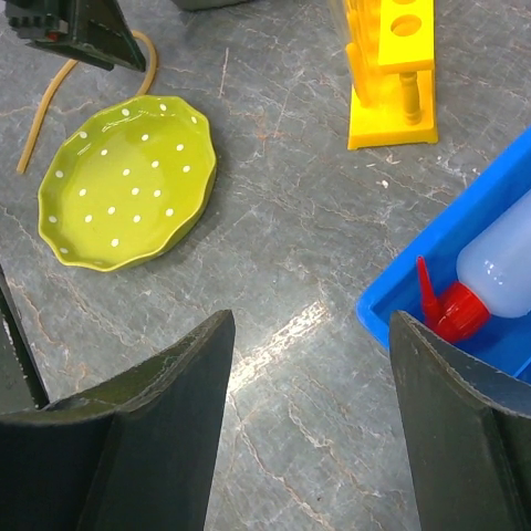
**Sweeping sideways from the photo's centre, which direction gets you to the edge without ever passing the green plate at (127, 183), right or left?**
right

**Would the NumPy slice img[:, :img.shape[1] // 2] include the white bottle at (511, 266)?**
no

